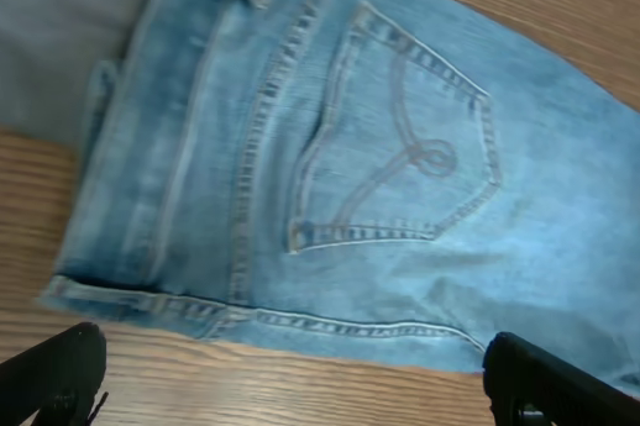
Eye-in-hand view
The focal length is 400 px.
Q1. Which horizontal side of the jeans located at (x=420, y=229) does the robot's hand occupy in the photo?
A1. left

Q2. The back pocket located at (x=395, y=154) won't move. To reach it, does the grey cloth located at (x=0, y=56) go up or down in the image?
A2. down

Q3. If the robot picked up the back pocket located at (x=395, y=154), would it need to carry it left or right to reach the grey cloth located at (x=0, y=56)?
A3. left

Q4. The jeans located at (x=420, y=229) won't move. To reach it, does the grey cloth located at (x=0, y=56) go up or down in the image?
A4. down

